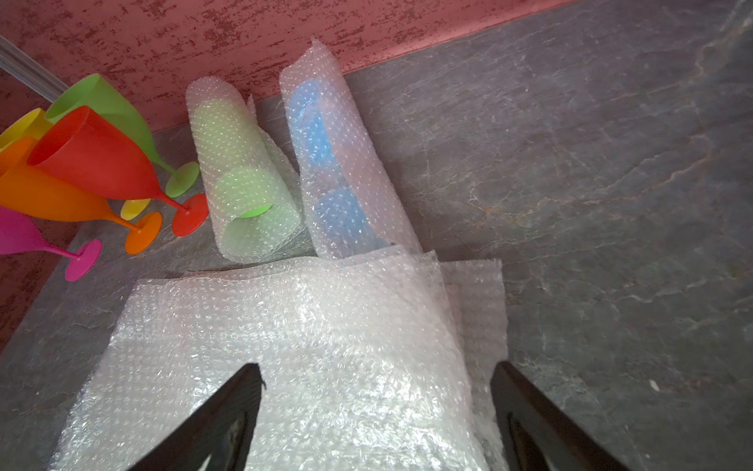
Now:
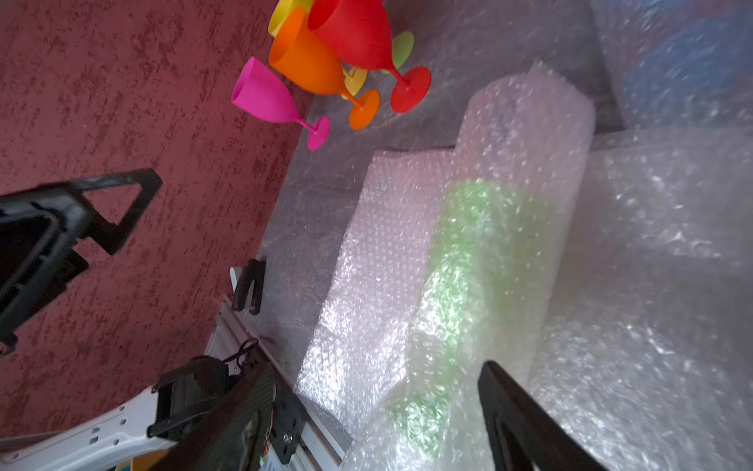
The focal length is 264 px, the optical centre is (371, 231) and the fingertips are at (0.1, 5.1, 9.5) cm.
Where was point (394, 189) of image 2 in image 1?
[158, 320]
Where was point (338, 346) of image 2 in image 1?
out of view
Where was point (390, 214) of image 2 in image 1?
[151, 350]
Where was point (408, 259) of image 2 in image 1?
[162, 403]
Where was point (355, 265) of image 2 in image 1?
[90, 434]
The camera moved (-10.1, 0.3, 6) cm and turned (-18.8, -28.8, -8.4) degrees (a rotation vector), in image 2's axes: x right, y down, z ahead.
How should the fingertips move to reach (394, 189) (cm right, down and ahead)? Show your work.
Same point in image 1: (158, 320)
Lens distortion: small
Without the rotation = (158, 320) rotated by (18.8, 28.8, 8.4) degrees = (325, 204)
Disparity in x = 325 − 394 = -69 px
Pixels from centre = 325 − 371 = -46 px
Depth = (focal length × move right − pixels from centre × move ahead) / disparity = (264 × (-10.1) − (-46) × 6) / (-69) = (-2666.4 − (-276)) / (-69) = -2390.4 / (-69) = 34.6 cm
Right of the camera ≈ 3.0 cm
Down from the camera ≈ -5.0 cm
Offset = (right, down, depth) − fingertips = (3.0, -5.0, 34.6) − (0.1, 5.1, 9.5) = (2.9, -10.1, 25.1) cm
Would closing now pinch that exact spot? no
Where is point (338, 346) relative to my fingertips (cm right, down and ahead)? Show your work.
Same point in image 1: out of view, so can't triangulate
Depth by eye ≈ 32.0 cm
Right of the camera ≈ -4.1 cm
Down from the camera ≈ 13.0 cm
Offset = (right, down, depth) − fingertips = (-4.1, 13.0, 32.0) − (0.1, 5.1, 9.5) = (-4.2, 7.9, 22.5) cm
Would closing now pinch that exact spot? no
